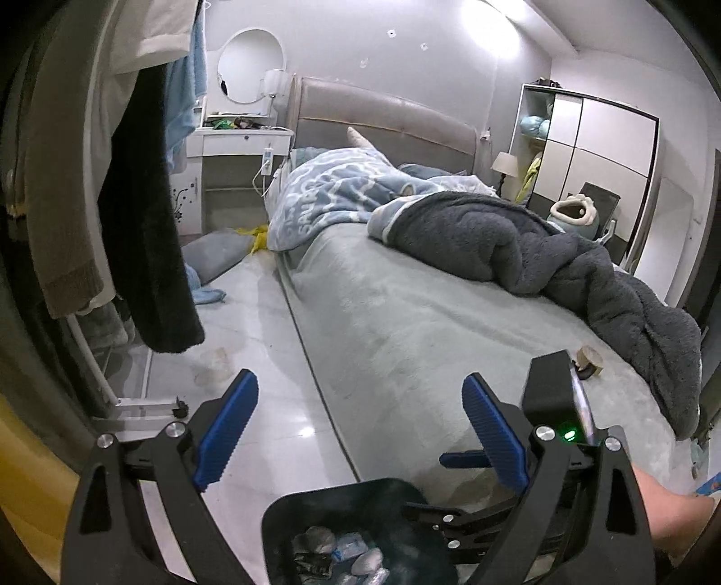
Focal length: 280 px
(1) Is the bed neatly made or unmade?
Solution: Unmade
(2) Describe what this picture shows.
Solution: A wide-angle view of a messy bedroom shows an unmade bed, hanging clothes, a dressing table and a wardrobe, with gripper arms and a dark bin in the foreground.
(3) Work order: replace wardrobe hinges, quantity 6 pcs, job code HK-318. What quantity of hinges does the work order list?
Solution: The work order lists 6 pcs.
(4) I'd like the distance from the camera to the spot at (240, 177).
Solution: 1501 millimeters
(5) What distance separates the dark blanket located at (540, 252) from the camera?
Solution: 497 millimeters
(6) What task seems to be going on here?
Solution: Tidying up a bedroom
